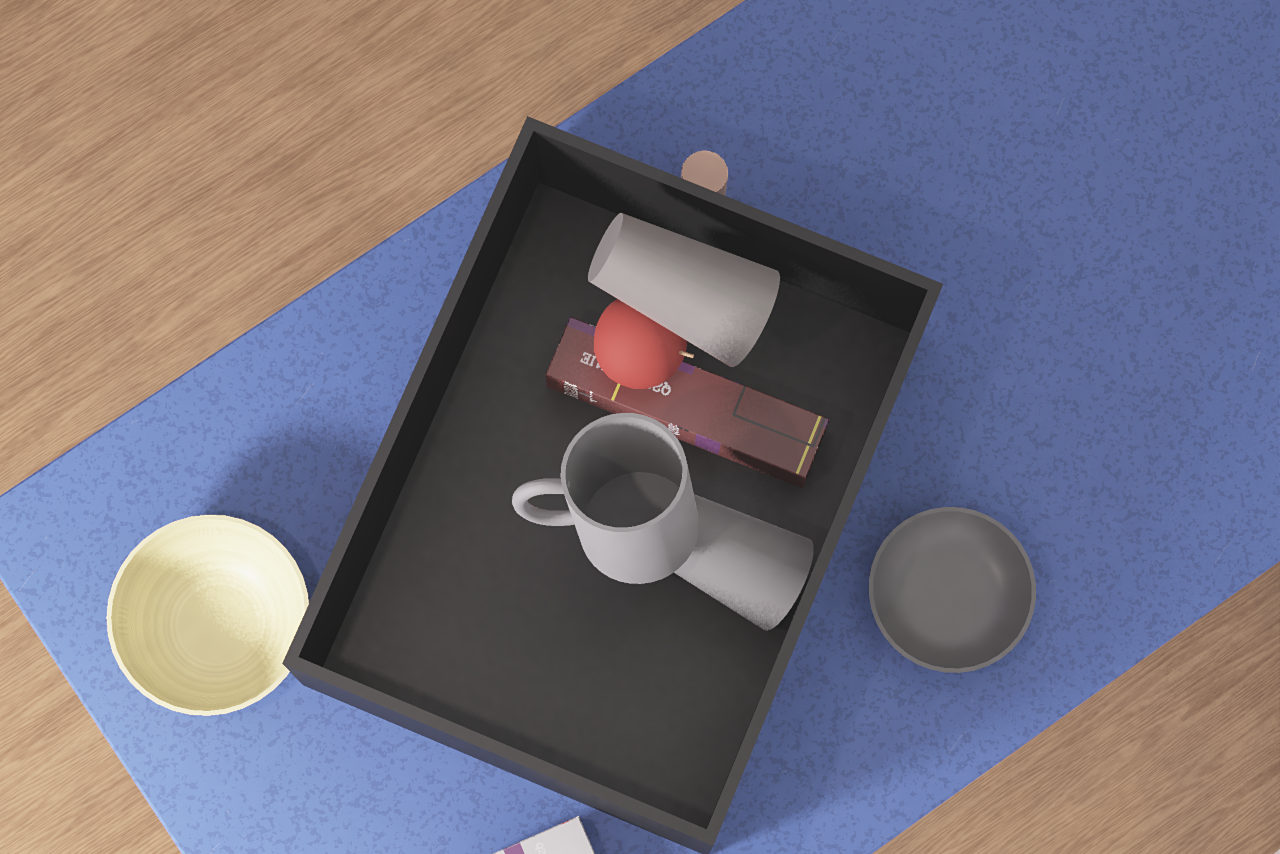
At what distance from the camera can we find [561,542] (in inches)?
75.08

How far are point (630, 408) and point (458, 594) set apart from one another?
0.17 metres

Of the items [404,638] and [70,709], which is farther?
[70,709]

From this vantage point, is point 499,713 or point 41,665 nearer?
point 499,713

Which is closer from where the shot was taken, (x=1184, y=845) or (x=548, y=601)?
(x=548, y=601)

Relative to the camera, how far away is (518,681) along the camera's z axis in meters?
1.89

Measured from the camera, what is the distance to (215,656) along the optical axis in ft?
6.19

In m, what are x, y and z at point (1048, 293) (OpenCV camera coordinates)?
(0.289, -0.094, 1.950)

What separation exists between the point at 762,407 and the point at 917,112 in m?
0.26

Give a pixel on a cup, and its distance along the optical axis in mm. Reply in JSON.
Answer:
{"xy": [686, 286], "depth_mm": 1790}

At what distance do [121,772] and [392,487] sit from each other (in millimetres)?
812

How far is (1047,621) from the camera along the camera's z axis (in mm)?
1901

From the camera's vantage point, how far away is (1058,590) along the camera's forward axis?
1905 millimetres

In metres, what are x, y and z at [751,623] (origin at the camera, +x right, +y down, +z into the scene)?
(0.077, 0.135, 1.896)

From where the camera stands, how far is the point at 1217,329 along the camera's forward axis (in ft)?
6.38

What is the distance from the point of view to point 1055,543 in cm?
191.2

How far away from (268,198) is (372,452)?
81.4 centimetres

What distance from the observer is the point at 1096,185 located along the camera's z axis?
1.97 metres
